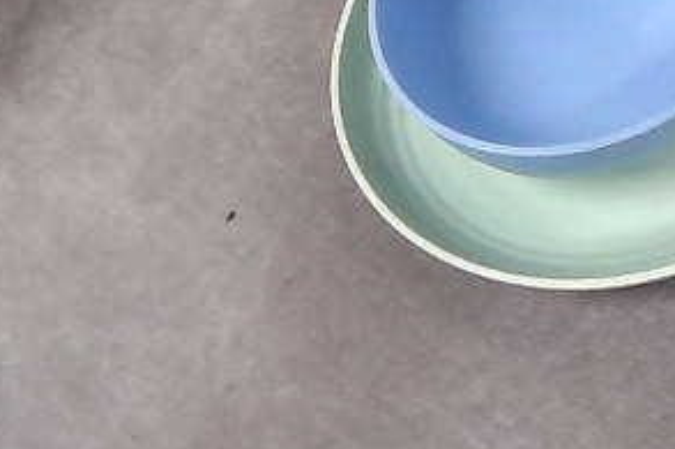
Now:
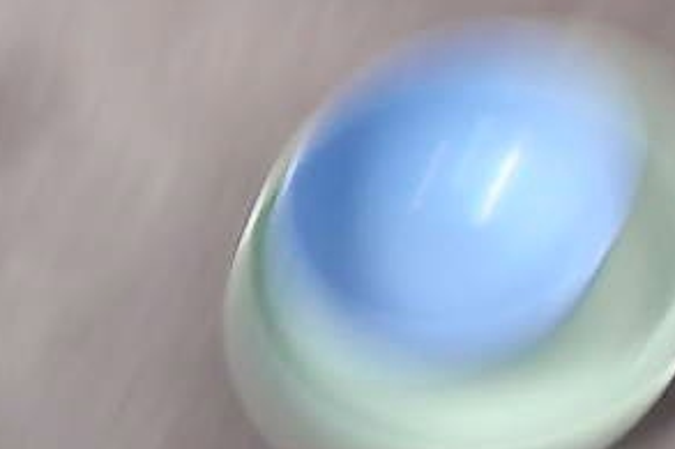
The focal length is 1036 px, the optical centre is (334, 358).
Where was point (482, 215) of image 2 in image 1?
out of view
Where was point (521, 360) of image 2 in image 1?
[668, 155]
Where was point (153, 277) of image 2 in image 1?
[244, 93]
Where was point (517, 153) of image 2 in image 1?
out of view
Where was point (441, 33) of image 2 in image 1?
out of view
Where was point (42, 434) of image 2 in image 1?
[142, 273]
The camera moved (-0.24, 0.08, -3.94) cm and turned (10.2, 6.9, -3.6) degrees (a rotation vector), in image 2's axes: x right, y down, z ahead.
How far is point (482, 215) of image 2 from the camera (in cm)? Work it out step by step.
In image 1: out of view, so can't triangulate
Depth ~ 45.6 cm
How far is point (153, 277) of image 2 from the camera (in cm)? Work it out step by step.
In image 1: (244, 93)
Lens distortion: small
Corrected for the turn = (244, 93) rotated by (-10.2, -6.9, 3.6) degrees = (132, 271)
Parallax in x = 132 - 153 = -21 px
Pixels from centre = 132 - 334 = -202 px
Depth = (focal length * move right - pixels from centre * move ahead) / parallax = (1036 * (-0.24) - (-202) * (-3.94)) / (-21) = (-248.64 - 795.88) / (-21) = -1044.52 / (-21) = 49.7 cm
